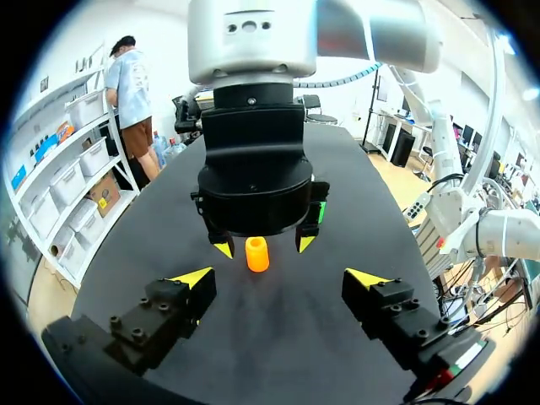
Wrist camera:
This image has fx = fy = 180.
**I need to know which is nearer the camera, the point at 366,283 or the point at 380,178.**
The point at 366,283.

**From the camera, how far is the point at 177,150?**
1.504 m.

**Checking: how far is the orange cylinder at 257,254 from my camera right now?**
0.225 m.

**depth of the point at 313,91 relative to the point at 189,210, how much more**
2.493 m.

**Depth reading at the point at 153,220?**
0.312 m.

